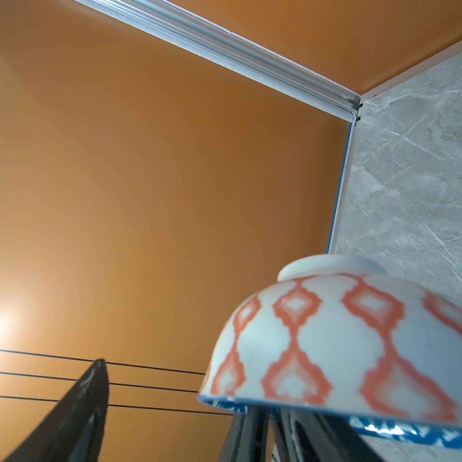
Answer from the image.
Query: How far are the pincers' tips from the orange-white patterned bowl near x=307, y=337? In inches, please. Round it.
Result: 2
